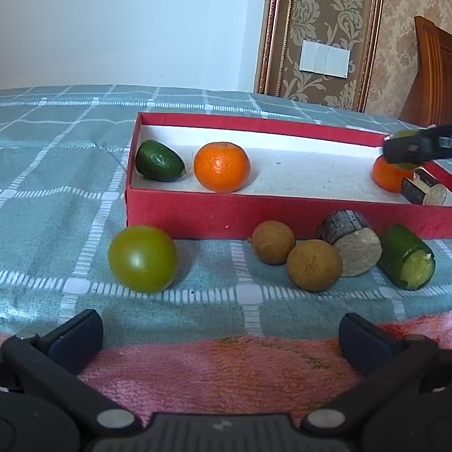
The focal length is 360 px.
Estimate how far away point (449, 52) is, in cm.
104.2
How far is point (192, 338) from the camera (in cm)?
15.9
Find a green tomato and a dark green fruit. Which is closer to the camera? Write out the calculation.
Green tomato: pixel (141, 255), depth ≈ 16.6 cm
Dark green fruit: pixel (157, 161), depth ≈ 27.7 cm
Compare the depths: 16.6 < 27.7
Answer: green tomato
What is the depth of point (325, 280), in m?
0.19
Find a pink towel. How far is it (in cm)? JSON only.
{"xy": [232, 374], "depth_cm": 12.3}
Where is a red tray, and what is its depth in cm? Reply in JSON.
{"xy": [309, 170], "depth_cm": 35.3}
